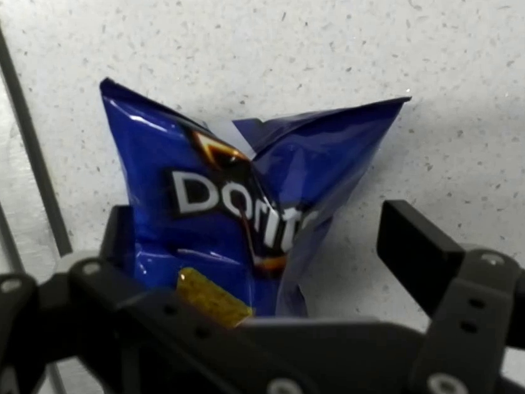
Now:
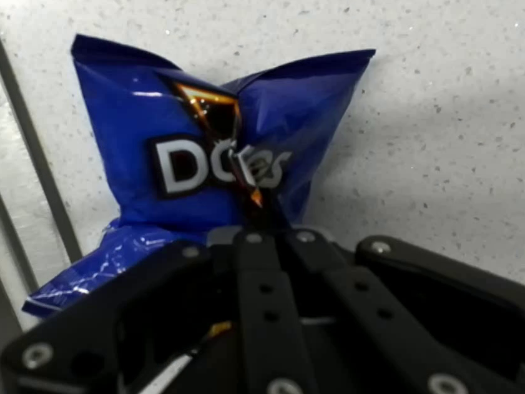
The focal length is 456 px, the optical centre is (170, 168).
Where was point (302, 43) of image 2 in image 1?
[305, 97]
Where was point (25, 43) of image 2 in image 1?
[40, 79]
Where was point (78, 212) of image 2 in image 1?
[79, 240]
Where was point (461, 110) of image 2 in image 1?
[451, 169]
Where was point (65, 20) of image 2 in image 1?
[80, 60]
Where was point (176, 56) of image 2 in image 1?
[185, 101]
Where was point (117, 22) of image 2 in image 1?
[130, 65]
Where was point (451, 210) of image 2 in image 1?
hidden
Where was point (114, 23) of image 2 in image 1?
[127, 66]
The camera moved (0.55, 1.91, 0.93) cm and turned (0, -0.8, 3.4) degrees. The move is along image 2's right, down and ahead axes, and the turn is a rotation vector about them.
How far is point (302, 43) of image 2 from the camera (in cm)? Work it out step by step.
In image 1: (305, 97)
Lens distortion: small
Corrected for the turn = (305, 97) rotated by (0, 0.8, -3.4) degrees = (307, 89)
Shift in y = 89 - 43 = 46 px
Pixels from centre = 89 - 168 = -79 px
Depth = (focal length · move down - pixels from centre · move ahead) / shift = (456 · 1.91 - (-79) · 0.93) / 46 = (870.96 - (-73.47)) / 46 = 944.43 / 46 = 20.5 cm
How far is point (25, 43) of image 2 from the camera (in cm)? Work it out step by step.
In image 1: (40, 79)
Lens distortion: small
Corrected for the turn = (40, 79) rotated by (0, 0.8, -3.4) degrees = (42, 87)
Shift in y = 87 - 43 = 44 px
Pixels from centre = 87 - 168 = -81 px
Depth = (focal length · move down - pixels from centre · move ahead) / shift = (456 · 1.91 - (-81) · 0.93) / 44 = (870.96 - (-75.33)) / 44 = 946.29 / 44 = 21.5 cm
